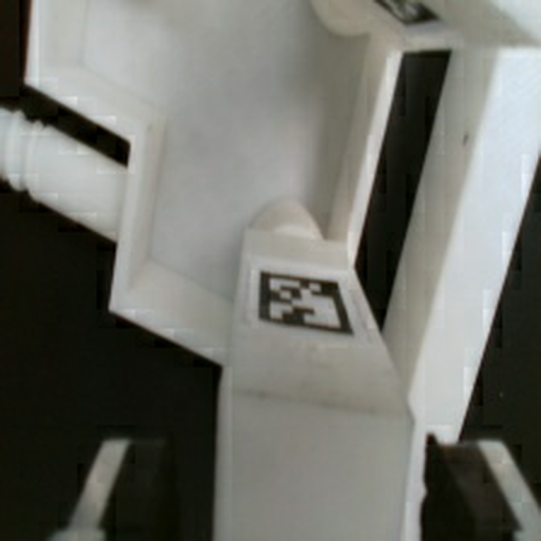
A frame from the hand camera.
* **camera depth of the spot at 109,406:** 6 in
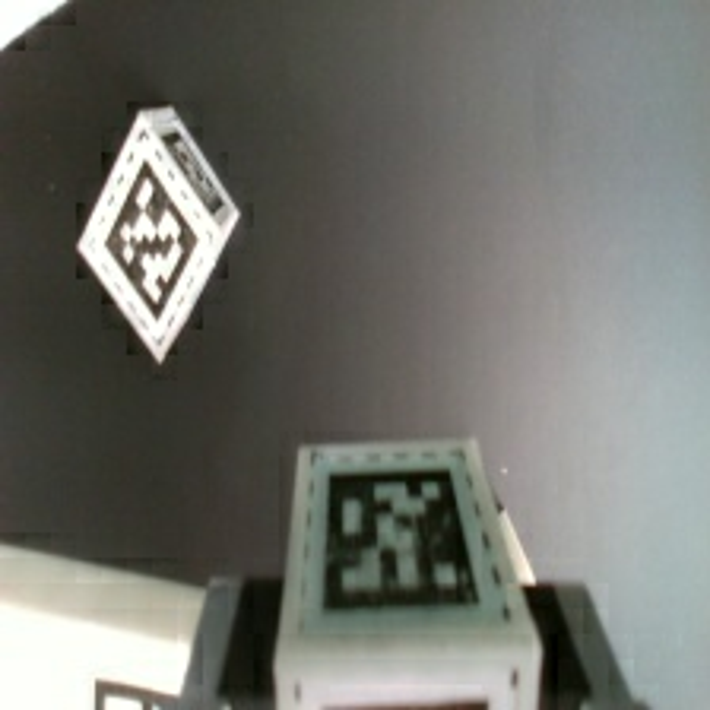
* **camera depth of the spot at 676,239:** 8 in
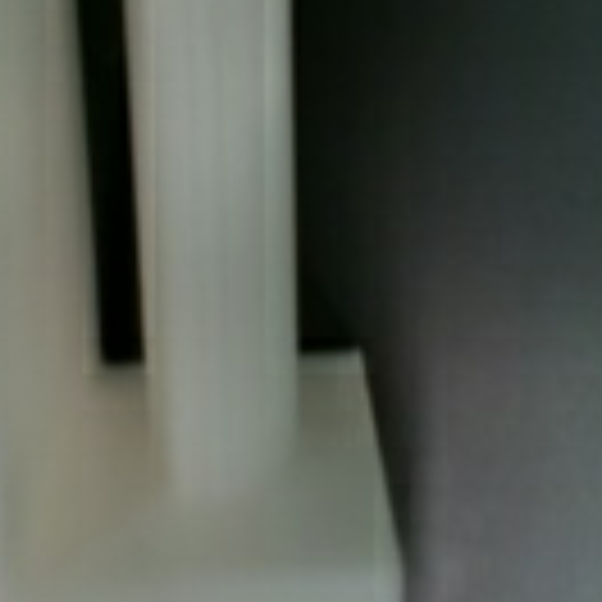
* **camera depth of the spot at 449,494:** 4 in
